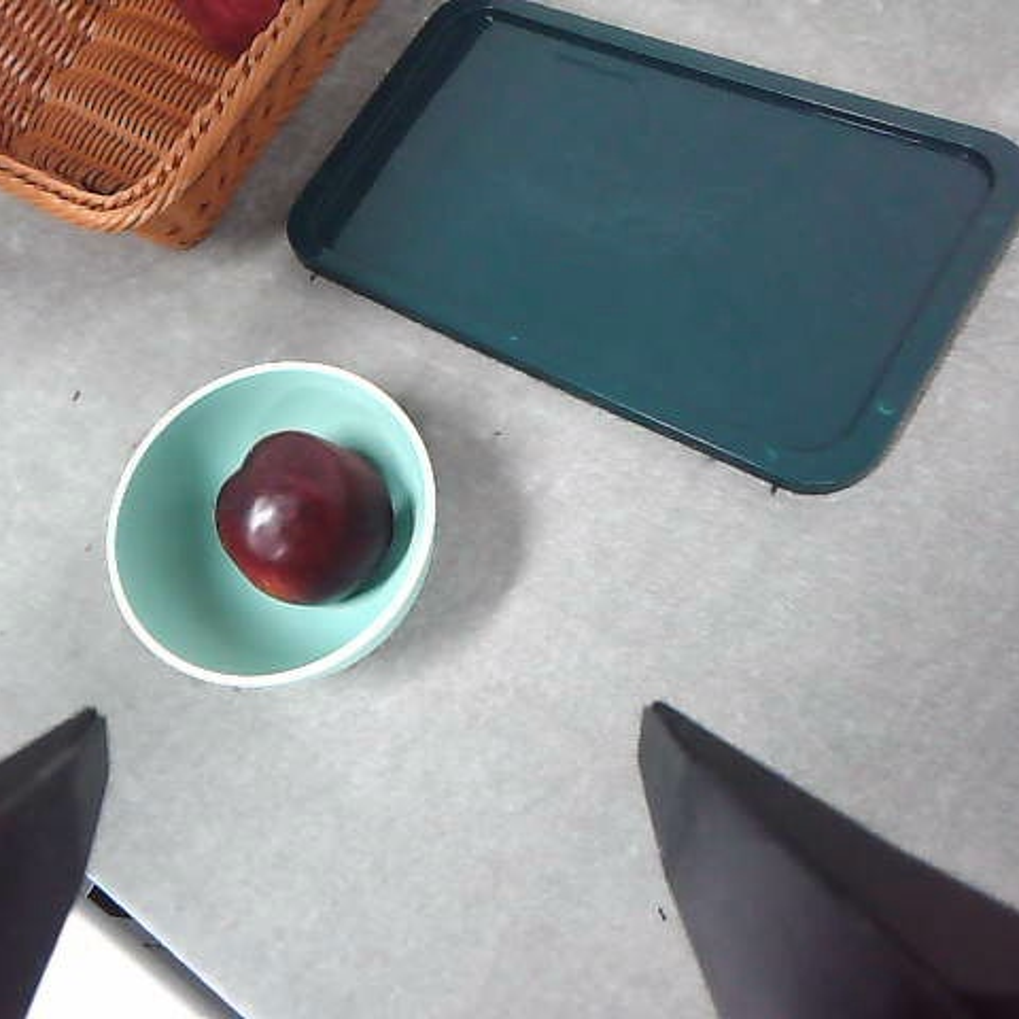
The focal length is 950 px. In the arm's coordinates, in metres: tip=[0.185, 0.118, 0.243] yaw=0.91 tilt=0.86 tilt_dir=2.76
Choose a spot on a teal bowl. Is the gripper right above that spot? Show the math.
Teal bowl: pixel (183, 595)
Going straight down, the gripper lands at: (570, 880)
Error right in the image ≈ -0.135 m
Error up in the image ≈ 0.100 m
Image right, in the arm's axes = (cos(yaw), sin(yaw)) = (cos(0.91), sin(0.91)) = (0.614, 0.790)
Image up, in the arm's axes = (-sin(yaw), cos(yaw)) = (-0.790, 0.614)
Move = error right · image right + error up · image up = -0.135 · (0.614, 0.790) + 0.100 · (-0.790, 0.614) = (-0.162, -0.045) m
Target = tip + move = (0.185, 0.118) + (-0.162, -0.045) = (0.023, 0.073) m
Distance to move = √((-0.162)² + (-0.045)²) = 0.168 m
Lined up (within 0.02 m)? 0.168 ≥ 0.02, so no
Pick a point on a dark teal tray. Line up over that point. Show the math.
Dark teal tray: pixel (735, 253)
Going straight down, the gripper lands at: (570, 880)
Error right in the image ≈ 0.083 m
Error up in the image ≈ 0.228 m
Image right, in the arm's axes = (cos(yaw), sin(yaw)) = (cos(0.91), sin(0.91)) = (0.614, 0.790)
Image up, in the arm's axes = (-sin(yaw), cos(yaw)) = (-0.790, 0.614)
Move = error right · image right + error up · image up = 0.083 · (0.614, 0.790) + 0.228 · (-0.790, 0.614) = (-0.129, 0.206) m
Target = tip + move = (0.185, 0.118) + (-0.129, 0.206) = (0.056, 0.324) m
Distance to move = √((-0.129)² + 0.206²) = 0.243 m
Lined up before the move (within 0.02 m)? 0.243 ≥ 0.02, so no
